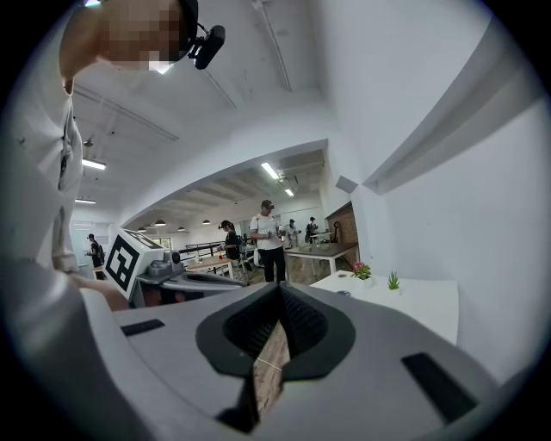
### Judging by depth only, is the spot at (307,181) nearer to the viewer than the spot at (183,166)?
[A] No
[B] Yes
[A] No

### How far is the spot at (396,263) from me, looking through this camera?
[A] 348 cm
[B] 89 cm
[C] 176 cm
[B] 89 cm

### what is distance of the spot at (269,193) to the camera
[A] 504 cm
[B] 246 cm
[A] 504 cm

### Determine whether the spot at (179,243) is located at a distance greater than 1000 cm from the camera.
[A] Yes
[B] No
[B] No

### Which is closest to the camera between the spot at (180,177) and the spot at (229,186)?
[A] the spot at (180,177)
[B] the spot at (229,186)
[A] the spot at (180,177)

### Compute the norm of the vector from the spot at (229,186) to the spot at (183,166).
[A] 656 cm
[B] 223 cm
[C] 383 cm
[B] 223 cm

